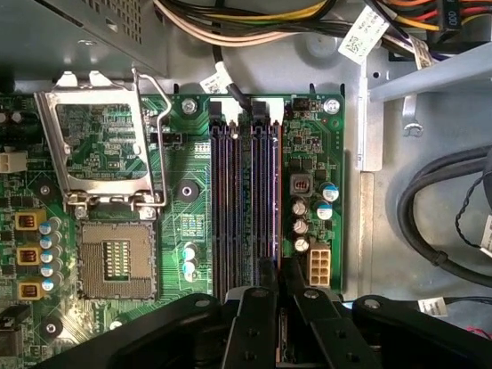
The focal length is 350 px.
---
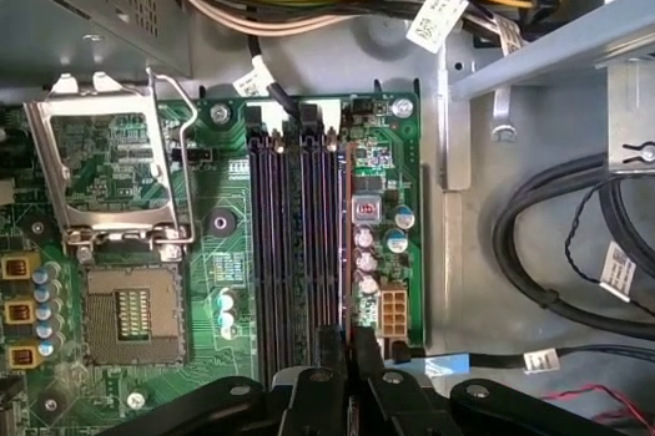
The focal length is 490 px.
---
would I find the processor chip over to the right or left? left
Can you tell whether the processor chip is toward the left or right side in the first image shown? left
